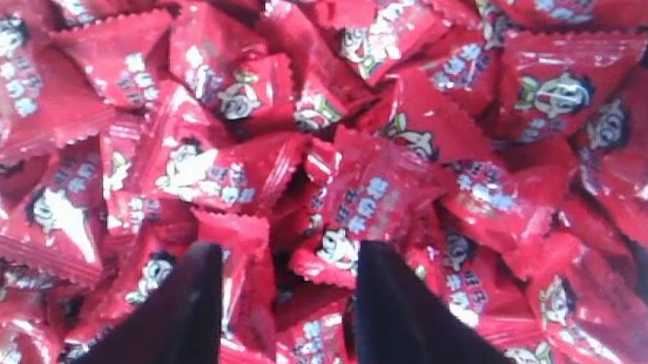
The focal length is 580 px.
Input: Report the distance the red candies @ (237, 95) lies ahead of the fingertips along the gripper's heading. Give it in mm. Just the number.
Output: 37
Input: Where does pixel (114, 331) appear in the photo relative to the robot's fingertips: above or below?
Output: Below
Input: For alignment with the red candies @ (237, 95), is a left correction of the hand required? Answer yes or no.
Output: Yes
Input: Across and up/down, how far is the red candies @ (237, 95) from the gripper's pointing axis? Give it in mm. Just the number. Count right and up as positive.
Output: (-13, 29)
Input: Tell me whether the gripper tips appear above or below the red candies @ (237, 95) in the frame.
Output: Below
